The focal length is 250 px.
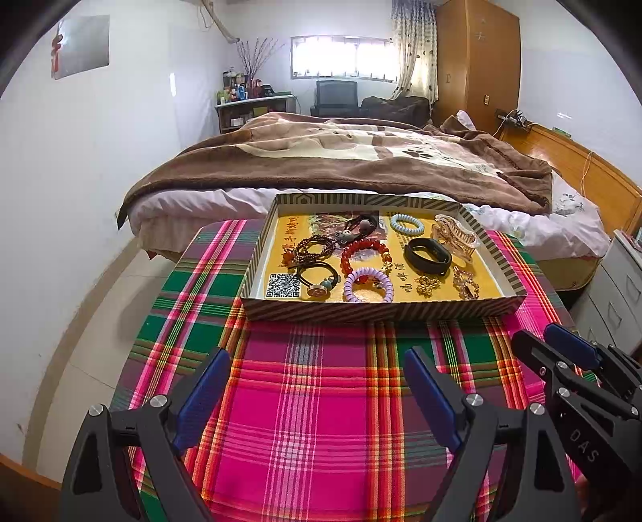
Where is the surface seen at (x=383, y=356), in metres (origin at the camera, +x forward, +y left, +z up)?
(0.215, -0.060, -0.069)

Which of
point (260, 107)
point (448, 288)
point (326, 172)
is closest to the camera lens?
point (448, 288)

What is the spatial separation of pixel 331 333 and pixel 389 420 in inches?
3.91

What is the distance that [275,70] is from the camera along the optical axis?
1863 mm

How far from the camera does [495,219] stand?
527 millimetres

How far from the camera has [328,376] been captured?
0.663 ft

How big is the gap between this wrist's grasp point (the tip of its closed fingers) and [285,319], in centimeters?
11.2

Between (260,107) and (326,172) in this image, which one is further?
(260,107)

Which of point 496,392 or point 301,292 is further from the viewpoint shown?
point 301,292

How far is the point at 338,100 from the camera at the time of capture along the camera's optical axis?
2002 mm

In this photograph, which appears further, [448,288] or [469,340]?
[448,288]

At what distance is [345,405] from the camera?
7.17 inches

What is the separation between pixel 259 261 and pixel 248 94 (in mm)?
2593

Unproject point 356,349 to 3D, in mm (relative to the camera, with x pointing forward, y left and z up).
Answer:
(222, -36, -63)

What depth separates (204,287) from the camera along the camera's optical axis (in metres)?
0.28

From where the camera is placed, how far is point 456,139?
4.142 feet

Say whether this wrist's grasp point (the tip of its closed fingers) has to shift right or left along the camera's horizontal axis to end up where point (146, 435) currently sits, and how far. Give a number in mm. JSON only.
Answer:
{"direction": "left", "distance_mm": 47}

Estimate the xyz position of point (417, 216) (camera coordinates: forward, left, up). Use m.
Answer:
(0.390, -0.172, 0.112)

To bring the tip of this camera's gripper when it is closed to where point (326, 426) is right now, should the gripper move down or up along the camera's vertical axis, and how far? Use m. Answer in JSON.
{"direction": "down", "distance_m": 0.079}

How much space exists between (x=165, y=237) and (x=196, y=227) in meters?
0.11

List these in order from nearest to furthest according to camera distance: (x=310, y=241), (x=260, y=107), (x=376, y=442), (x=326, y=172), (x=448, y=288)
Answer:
1. (x=376, y=442)
2. (x=448, y=288)
3. (x=310, y=241)
4. (x=326, y=172)
5. (x=260, y=107)

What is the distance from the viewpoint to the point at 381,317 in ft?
0.77

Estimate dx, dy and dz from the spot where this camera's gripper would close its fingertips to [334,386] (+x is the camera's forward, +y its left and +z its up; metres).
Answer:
(0.064, -0.014, -0.054)

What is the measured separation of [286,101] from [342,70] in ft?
2.43

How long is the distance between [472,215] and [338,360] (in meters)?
0.32

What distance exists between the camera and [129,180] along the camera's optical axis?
105.4 cm

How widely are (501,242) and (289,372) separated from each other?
411 millimetres
